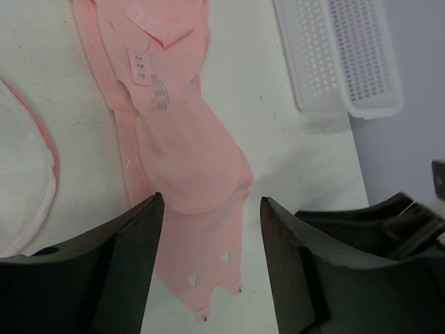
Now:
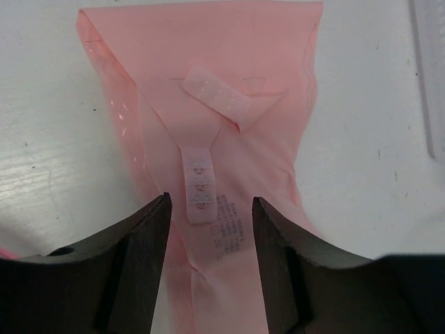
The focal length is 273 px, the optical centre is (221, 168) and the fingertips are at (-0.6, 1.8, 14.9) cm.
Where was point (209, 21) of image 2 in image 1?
out of view
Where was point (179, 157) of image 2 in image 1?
[124, 52]
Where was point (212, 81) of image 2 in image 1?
[145, 14]
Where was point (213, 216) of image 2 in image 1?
[149, 82]
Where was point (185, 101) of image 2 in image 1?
[127, 23]
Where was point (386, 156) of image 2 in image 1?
[267, 101]
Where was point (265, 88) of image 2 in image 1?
[178, 25]
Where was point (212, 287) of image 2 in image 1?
[150, 128]
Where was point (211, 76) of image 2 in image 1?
[143, 10]
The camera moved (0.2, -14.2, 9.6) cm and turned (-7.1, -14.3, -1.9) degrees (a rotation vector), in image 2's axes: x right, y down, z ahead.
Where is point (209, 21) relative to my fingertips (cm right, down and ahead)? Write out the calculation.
In image 1: out of view, so can't triangulate
Estimated depth ≈ 19.3 cm
Right of the camera = (x − centre x) × depth ÷ focal length = (209 − 221) × 19.3 ÷ 273 = -0.8 cm
Down from the camera = (y − centre y) × depth ÷ focal length = (21 − 168) × 19.3 ÷ 273 = -10.4 cm
From the fingertips = (right, down, depth) − fingertips = (-0.8, -10.4, 19.3) − (-0.6, 1.8, 14.9) = (-0.2, -12.2, 4.4) cm
Between the fingers? no
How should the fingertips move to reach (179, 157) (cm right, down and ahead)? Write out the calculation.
In image 1: (124, 52)
Lens distortion: small
Without the rotation = (124, 52) rotated by (7.1, 14.3, 1.9) degrees = (197, 15)
Disparity in y = 15 − 157 = -142 px
Pixels from centre = 15 − 168 = -153 px
Depth = (focal length × move down − pixels from centre × move ahead) ÷ disparity = (273 × (-14.2) − (-153) × 9.6) ÷ (-142) = (-3876.6 − (-1468.8)) ÷ (-142) = -2407.8 ÷ (-142) = 17.0 cm
Right of the camera = (x − centre x) × depth ÷ focal length = (179 − 221) × 17.0 ÷ 273 = -2.6 cm
Down from the camera = (y − centre y) × depth ÷ focal length = (157 − 168) × 17.0 ÷ 273 = -0.7 cm
From the fingertips = (right, down, depth) − fingertips = (-2.6, -0.7, 17.0) − (-0.6, 1.8, 14.9) = (-2.0, -2.5, 2.1) cm
Between the fingers? no
